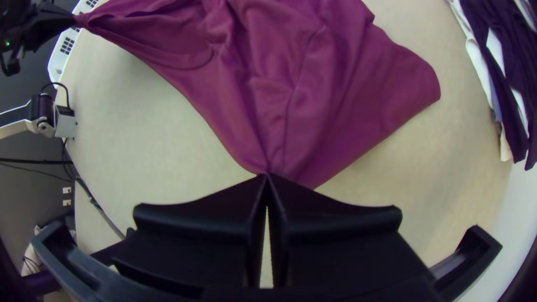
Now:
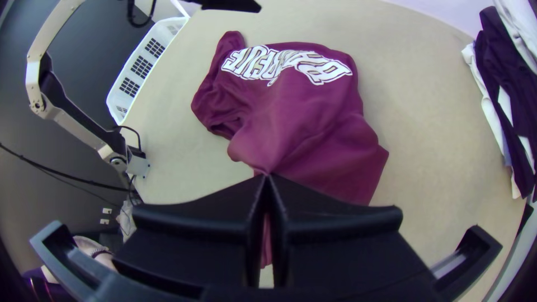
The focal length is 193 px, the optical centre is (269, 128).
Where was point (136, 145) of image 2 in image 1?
[64, 103]
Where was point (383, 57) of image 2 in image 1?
out of view
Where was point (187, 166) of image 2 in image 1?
[107, 115]
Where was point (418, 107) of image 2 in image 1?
[390, 27]
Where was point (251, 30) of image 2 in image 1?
out of view
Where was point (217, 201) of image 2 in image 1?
on the gripper
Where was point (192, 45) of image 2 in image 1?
out of view
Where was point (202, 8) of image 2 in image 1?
out of view
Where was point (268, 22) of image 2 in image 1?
out of view
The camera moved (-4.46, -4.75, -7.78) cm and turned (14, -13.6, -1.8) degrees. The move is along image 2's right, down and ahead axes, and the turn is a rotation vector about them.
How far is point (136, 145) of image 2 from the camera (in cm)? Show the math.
Match in image 1: (64, 103)
Lens distortion: too large to triangulate
Depth ≈ 51.2 cm
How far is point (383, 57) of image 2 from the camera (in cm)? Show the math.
Match in image 1: out of view, so can't triangulate
Depth ≈ 30.5 cm
